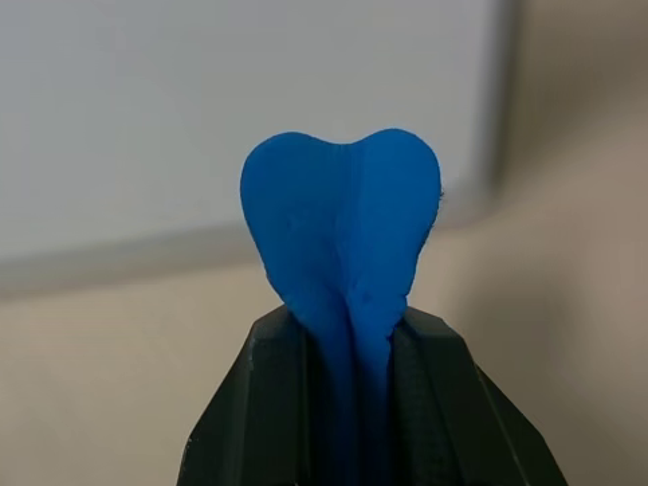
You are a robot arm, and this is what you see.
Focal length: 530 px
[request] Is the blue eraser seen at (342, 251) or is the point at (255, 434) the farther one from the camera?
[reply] The blue eraser seen at (342, 251) is the more distant one.
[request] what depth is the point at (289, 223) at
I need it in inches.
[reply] Estimated at 3.5 in.
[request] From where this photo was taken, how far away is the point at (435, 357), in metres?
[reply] Approximately 0.073 m.
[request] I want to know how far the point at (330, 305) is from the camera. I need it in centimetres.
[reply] 8.1 cm or so.
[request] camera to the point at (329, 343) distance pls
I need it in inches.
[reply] The point at (329, 343) sits about 3.1 in away.
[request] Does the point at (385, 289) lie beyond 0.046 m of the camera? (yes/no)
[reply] yes
